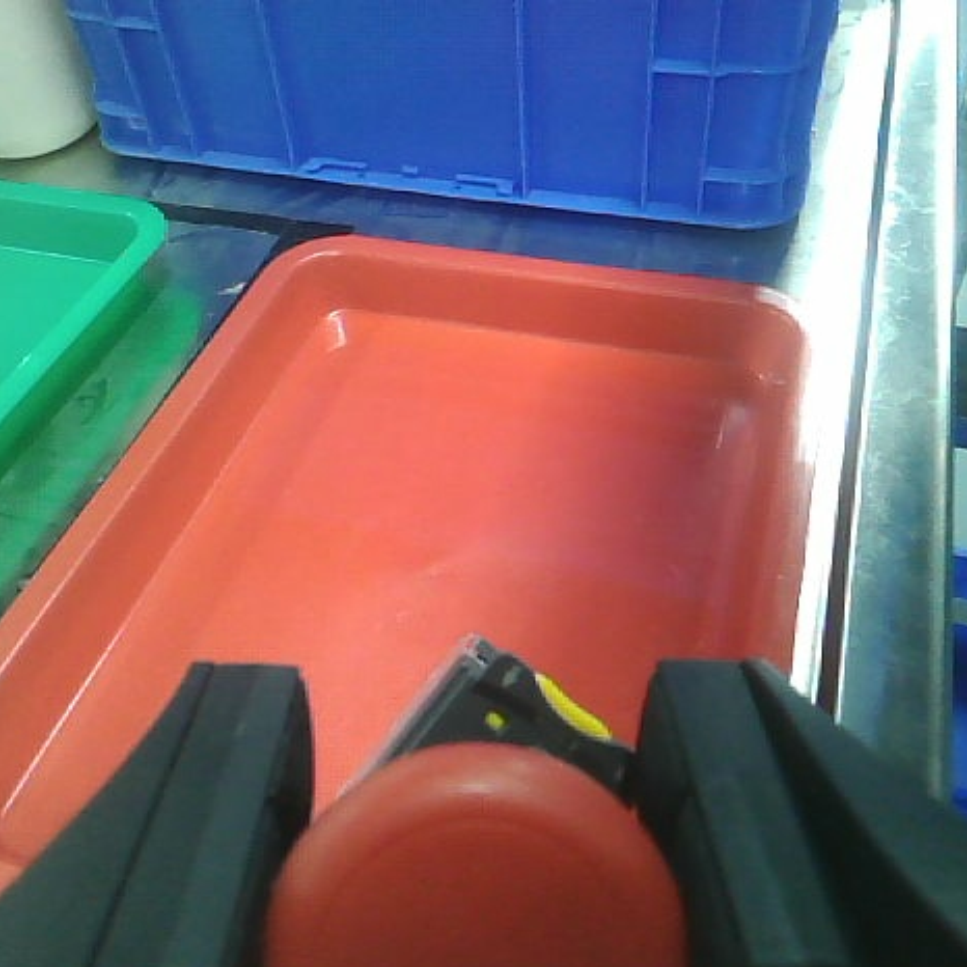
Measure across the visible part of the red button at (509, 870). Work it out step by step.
True size ~ 3.3 cm
Edges: (285, 870), (669, 870)
Size in pixels = 669 - 285 = 384 px
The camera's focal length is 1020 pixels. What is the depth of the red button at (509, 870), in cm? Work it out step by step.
Depth = focal length * true size / size in pixels = 1020 * 3.3 / 384 = 8.8 cm
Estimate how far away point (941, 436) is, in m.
0.40
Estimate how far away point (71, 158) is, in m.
0.63
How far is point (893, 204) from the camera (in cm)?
50.2
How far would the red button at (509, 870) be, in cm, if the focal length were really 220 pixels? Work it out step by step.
Depth = focal length * true size / size in pixels = 220 * 3.3 / 384 = 1.9 cm
